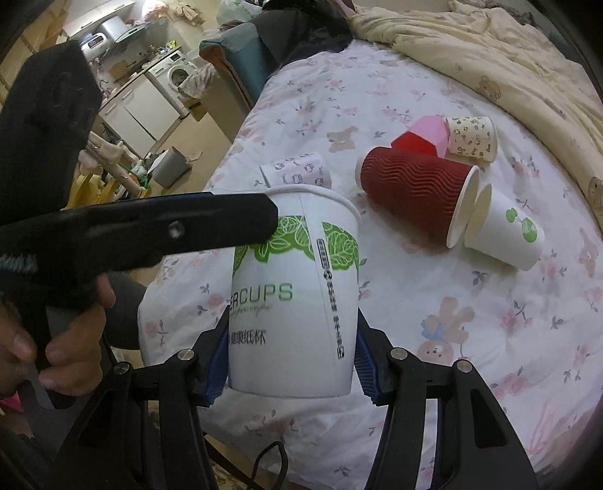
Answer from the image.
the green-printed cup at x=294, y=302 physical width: 0.050 m.
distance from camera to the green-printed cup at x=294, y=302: 0.079 m.
